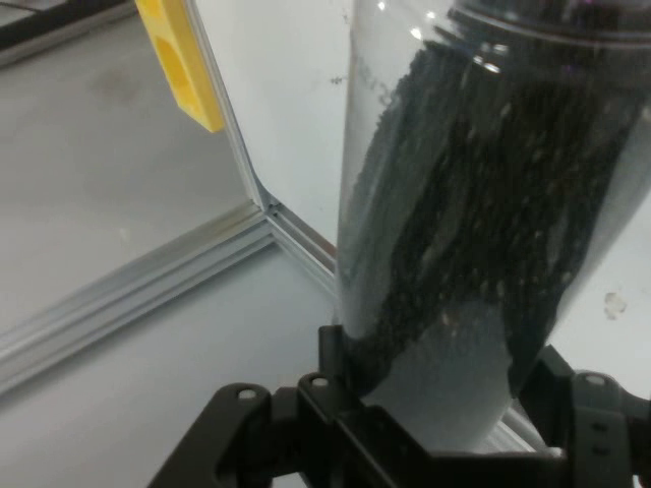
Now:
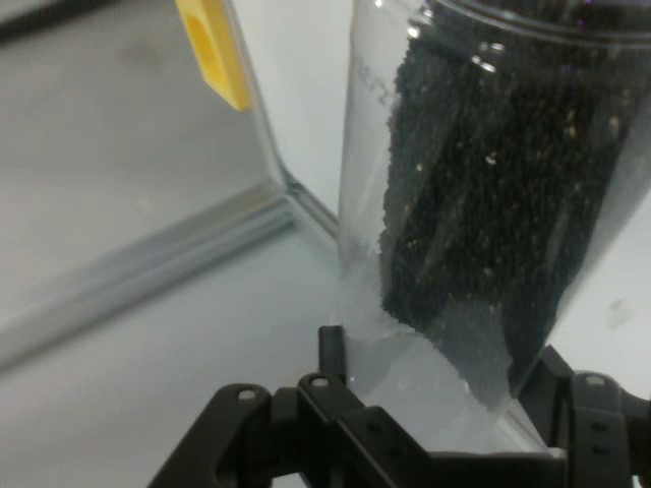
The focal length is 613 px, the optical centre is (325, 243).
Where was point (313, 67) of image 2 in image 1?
[285, 78]
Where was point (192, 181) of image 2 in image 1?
[170, 207]
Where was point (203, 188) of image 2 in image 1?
[182, 213]
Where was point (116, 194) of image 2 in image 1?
[92, 224]
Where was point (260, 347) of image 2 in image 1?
[247, 371]
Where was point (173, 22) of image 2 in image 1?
[145, 52]
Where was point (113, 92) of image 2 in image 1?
[86, 122]
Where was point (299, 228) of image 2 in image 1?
[282, 249]
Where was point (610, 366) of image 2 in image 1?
[607, 363]
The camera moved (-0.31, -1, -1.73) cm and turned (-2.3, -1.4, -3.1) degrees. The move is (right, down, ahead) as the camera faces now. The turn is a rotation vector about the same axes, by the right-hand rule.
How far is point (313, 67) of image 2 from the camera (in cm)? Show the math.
Same point in image 1: (285, 78)
Lens distortion: small
Without the rotation = (285, 78) rotated by (2.3, 1.4, 3.1) degrees = (309, 50)
Parallax in y = 50 - 67 = -17 px
Pixels from centre = 50 - 243 = -193 px
Depth = (focal length × move down - pixels from centre × move ahead) / parallax = (613 × (-1) - (-193) × (-1.73)) / (-17) = (-613 - 333.89) / (-17) = -946.89 / (-17) = 55.7 cm
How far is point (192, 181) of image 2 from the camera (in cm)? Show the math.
Same point in image 1: (170, 207)
Lens distortion: small
Without the rotation = (170, 207) rotated by (2.3, 1.4, 3.1) degrees = (188, 175)
Parallax in y = 175 - 181 = -6 px, too small to triangulate
Depth ≈ 111.4 cm
